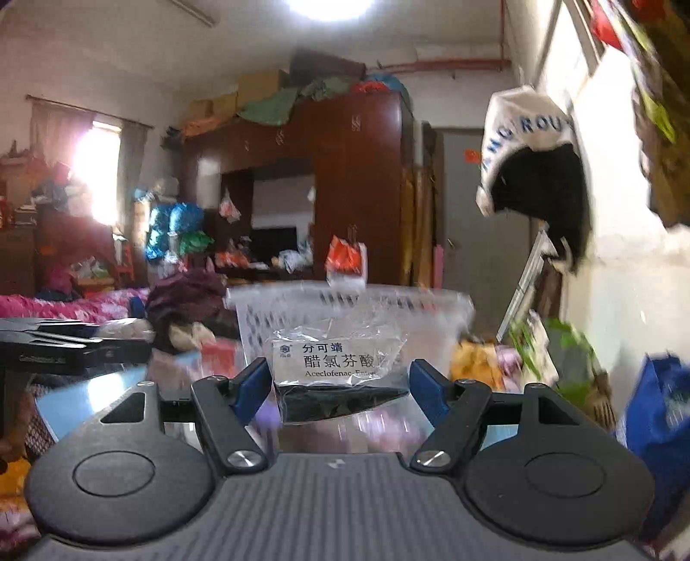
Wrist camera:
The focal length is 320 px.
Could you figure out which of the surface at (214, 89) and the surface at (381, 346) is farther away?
The surface at (214, 89).

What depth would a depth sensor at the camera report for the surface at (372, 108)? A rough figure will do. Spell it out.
Two hundred forty-nine centimetres.

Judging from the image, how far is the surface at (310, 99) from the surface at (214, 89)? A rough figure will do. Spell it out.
One hundred seventy-five centimetres.

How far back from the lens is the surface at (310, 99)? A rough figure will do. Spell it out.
Two hundred seventy centimetres.

